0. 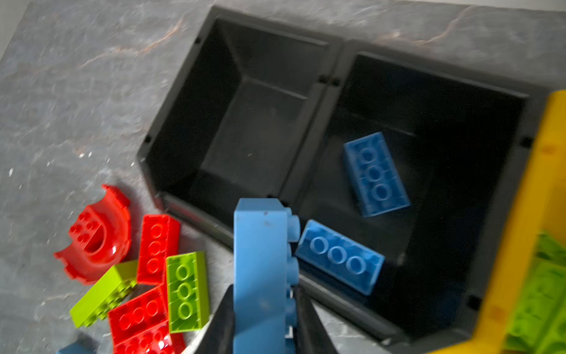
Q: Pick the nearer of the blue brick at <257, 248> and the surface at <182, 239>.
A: the blue brick at <257, 248>
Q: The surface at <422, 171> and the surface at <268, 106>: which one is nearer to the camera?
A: the surface at <422, 171>
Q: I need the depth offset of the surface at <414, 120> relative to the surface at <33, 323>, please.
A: roughly -3.8 cm
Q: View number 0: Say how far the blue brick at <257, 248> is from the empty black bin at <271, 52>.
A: roughly 17.0 cm
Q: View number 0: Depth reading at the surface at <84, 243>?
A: roughly 21.7 cm
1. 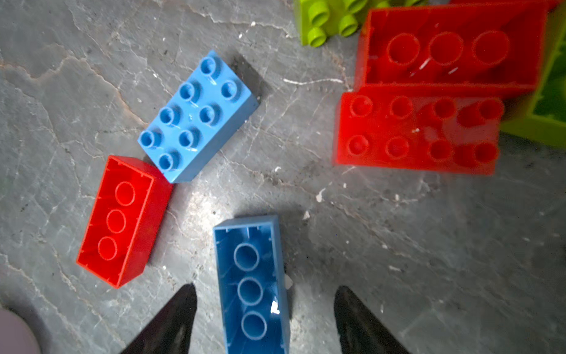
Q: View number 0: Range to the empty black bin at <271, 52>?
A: roughly 18.5 cm
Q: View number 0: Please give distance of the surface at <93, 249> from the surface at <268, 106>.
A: roughly 25.6 cm
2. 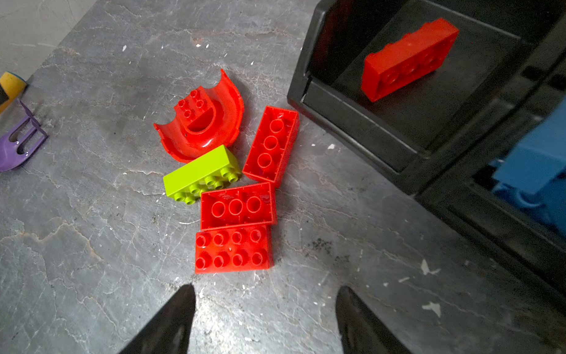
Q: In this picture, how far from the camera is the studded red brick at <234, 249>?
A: roughly 16.5 cm
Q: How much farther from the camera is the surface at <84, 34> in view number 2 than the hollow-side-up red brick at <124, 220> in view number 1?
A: 20.9 cm
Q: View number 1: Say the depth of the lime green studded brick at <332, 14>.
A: roughly 10.0 cm
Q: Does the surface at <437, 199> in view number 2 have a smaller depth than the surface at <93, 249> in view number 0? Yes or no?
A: yes
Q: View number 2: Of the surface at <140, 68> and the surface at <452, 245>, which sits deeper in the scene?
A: the surface at <140, 68>
